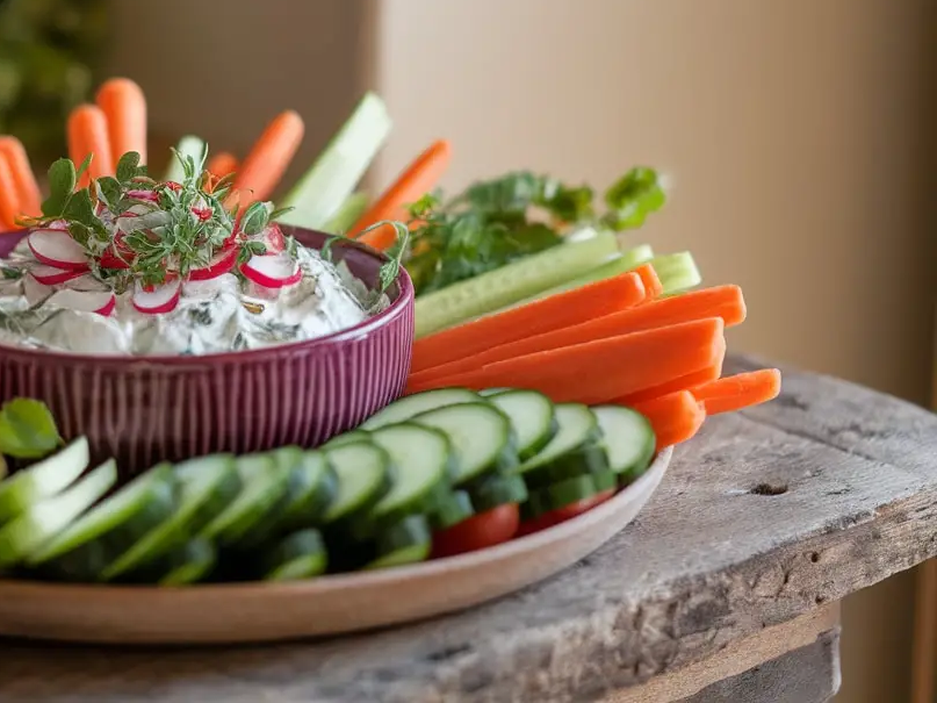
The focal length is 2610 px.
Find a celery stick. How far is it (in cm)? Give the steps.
Position in the image: (509, 282)
Endpoints: (413, 321), (618, 242)
Apparent size = √((618 − 413)² + (321 − 242)²) = 220 px
True size ≈ 7.3 cm
Depth = focal length × true size / apparent size = 2610 × 7.3 / 220 = 86.6 cm
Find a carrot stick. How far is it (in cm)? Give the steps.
Position in the image: (619, 325)
Endpoints: (415, 368), (741, 298)
Apparent size = √((741 − 415)² + (368 − 298)²) = 333 px
True size ≈ 10.3 cm
Depth = focal length × true size / apparent size = 2610 × 10.3 / 333 = 80.7 cm
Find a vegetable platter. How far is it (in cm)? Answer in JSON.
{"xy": [127, 308], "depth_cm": 76.3}
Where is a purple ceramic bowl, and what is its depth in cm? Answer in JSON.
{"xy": [170, 384], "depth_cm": 73.8}
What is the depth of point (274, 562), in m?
0.709
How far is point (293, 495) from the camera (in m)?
0.713
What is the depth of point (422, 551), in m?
0.712
